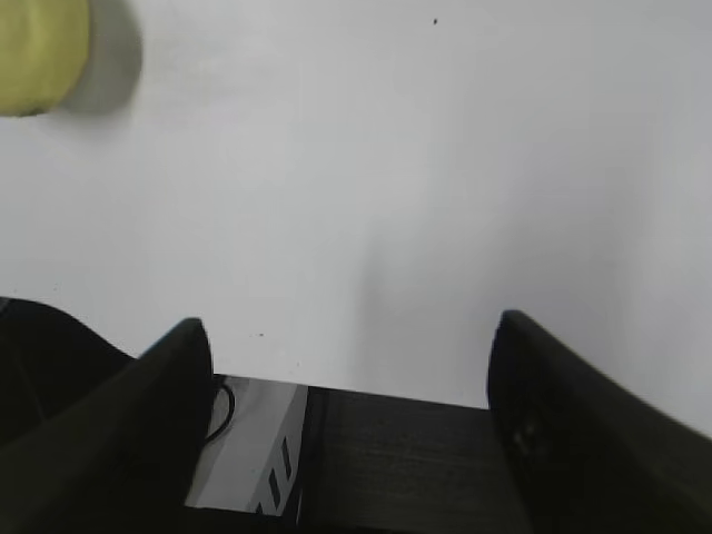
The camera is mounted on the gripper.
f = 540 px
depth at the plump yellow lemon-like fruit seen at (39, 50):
212 mm
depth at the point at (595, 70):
234 mm
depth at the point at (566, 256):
250 mm
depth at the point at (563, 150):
241 mm
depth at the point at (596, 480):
75 mm
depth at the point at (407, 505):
1025 mm
